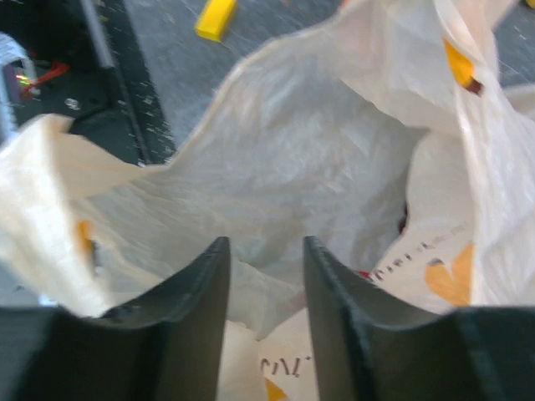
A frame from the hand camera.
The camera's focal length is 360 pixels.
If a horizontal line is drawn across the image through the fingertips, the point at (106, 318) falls below it.
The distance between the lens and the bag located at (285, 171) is 13 inches.
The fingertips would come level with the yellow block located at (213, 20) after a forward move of 12 inches.
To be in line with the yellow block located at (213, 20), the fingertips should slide 2 inches left.
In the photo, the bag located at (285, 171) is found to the right of the gripper.
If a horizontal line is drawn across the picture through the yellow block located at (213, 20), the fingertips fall below it.
